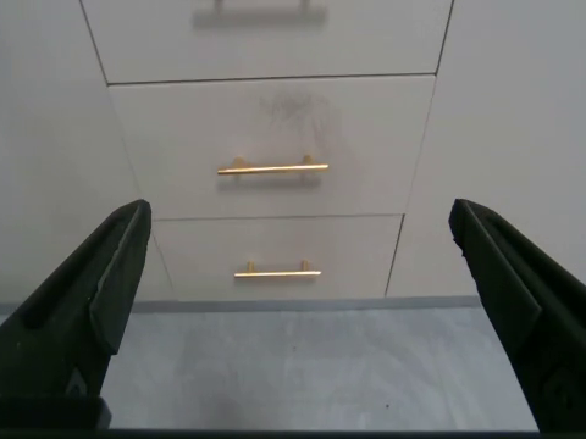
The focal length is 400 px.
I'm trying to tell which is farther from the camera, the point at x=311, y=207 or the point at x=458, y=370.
point at x=458, y=370
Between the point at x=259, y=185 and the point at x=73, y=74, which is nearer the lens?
point at x=73, y=74
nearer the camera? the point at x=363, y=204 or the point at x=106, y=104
point at x=106, y=104
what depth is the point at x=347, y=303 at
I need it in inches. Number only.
32.9
